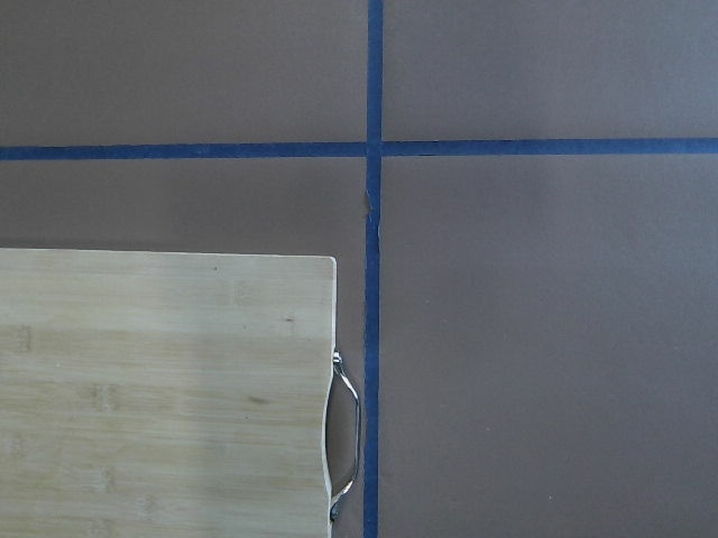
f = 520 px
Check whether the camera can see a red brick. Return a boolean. false
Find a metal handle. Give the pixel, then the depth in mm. (358, 426), 360 millimetres
